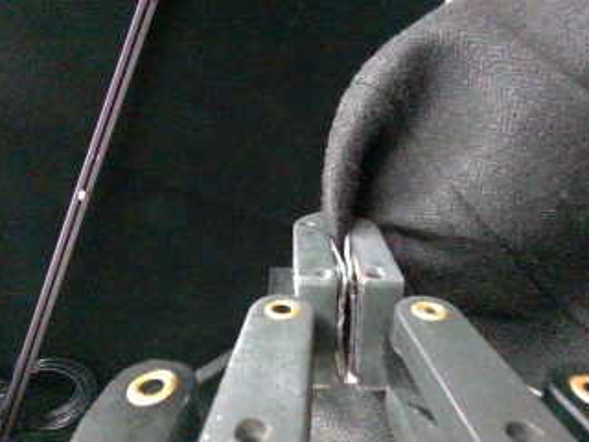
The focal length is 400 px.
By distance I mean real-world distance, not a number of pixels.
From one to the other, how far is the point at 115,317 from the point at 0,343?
0.994ft

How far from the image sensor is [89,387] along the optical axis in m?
1.25

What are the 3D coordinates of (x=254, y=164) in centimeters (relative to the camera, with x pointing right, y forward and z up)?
(-11.3, 114.4, 16.0)

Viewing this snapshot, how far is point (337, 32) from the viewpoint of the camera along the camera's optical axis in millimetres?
1073

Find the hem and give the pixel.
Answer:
[341,197]

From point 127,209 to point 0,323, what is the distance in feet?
1.57

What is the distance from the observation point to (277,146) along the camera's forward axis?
1.14 meters

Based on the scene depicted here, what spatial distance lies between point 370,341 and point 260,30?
107.8 cm

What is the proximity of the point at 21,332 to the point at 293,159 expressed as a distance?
917 mm

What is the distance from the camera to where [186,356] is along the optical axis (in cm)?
132.1

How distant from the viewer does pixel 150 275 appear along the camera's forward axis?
118.6 cm

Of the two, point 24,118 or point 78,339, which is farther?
point 78,339

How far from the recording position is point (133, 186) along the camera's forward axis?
107.8cm

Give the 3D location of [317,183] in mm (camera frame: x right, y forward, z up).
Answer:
(70, 1210, 114)

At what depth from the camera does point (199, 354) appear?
1.33 m

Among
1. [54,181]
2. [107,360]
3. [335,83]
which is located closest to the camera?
[54,181]

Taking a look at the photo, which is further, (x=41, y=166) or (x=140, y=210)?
(x=140, y=210)

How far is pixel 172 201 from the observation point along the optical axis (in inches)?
44.18
